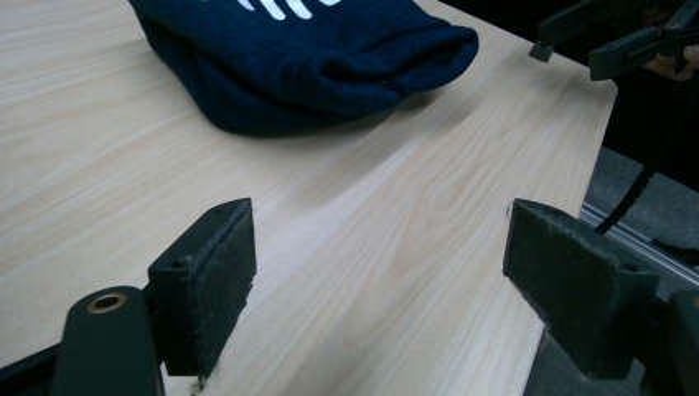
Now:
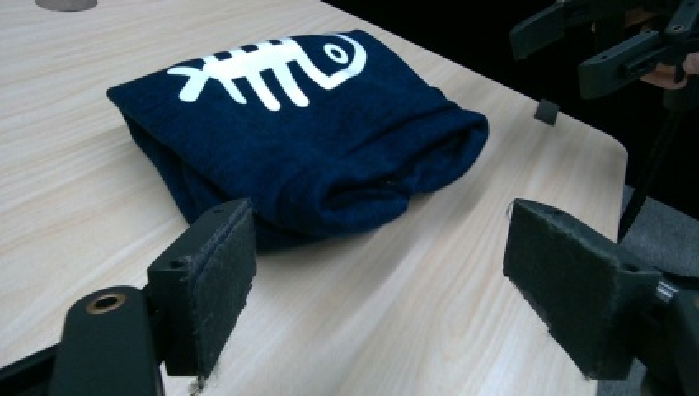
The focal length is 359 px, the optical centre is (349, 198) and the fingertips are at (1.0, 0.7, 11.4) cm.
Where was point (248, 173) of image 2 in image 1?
[255, 55]
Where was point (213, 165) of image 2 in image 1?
[225, 47]
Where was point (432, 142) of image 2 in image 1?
[425, 50]
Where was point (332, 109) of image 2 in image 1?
[332, 21]
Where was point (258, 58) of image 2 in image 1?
out of view
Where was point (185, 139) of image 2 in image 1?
[199, 26]
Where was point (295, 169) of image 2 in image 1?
[299, 55]
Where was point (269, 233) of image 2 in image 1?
[274, 110]
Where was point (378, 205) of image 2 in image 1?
[372, 88]
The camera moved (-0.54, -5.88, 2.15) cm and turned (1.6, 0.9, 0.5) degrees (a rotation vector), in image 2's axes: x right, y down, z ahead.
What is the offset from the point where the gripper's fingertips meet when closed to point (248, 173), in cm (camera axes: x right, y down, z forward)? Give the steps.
Match in image 1: (255, 55)
Lens distortion: small
Corrected for the turn = (255, 55) rotated by (-1.6, -0.9, -0.5) degrees = (249, 67)
Disparity in y = 67 - 173 = -106 px
Pixels from centre = 67 - 198 = -131 px
Depth = (focal length * move down - pixels from centre * move ahead) / disparity = (359 * (-5.88) - (-131) * 2.15) / (-106) = (-2110.92 - (-281.65)) / (-106) = -1829.27 / (-106) = 17.3 cm
Right of the camera = (x - centre x) * depth / focal length = (248 - 349) * 17.3 / 359 = -4.9 cm
Down from the camera = (y - centre y) * depth / focal length = (173 - 198) * 17.3 / 359 = -1.2 cm
Offset = (right, down, depth) - fingertips = (-4.9, -1.2, 17.3) - (1.0, 0.7, 11.4) = (-5.9, -1.9, 5.9) cm
If I closed now, would that point be between the fingertips? no
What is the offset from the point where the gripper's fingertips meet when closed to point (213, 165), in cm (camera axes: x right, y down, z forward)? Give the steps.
Match in image 1: (225, 47)
Lens distortion: small
Corrected for the turn = (225, 47) rotated by (-1.6, -0.9, -0.5) degrees = (219, 59)
Disparity in y = 59 - 165 = -106 px
Pixels from centre = 59 - 198 = -139 px
Depth = (focal length * move down - pixels from centre * move ahead) / disparity = (359 * (-5.88) - (-139) * 2.15) / (-106) = (-2110.92 - (-298.85)) / (-106) = -1812.07 / (-106) = 17.1 cm
Right of the camera = (x - centre x) * depth / focal length = (213 - 349) * 17.1 / 359 = -6.5 cm
Down from the camera = (y - centre y) * depth / focal length = (165 - 198) * 17.1 / 359 = -1.6 cm
Offset = (right, down, depth) - fingertips = (-6.5, -1.6, 17.1) - (1.0, 0.7, 11.4) = (-7.5, -2.3, 5.7) cm
If I closed now, would that point be between the fingertips? no
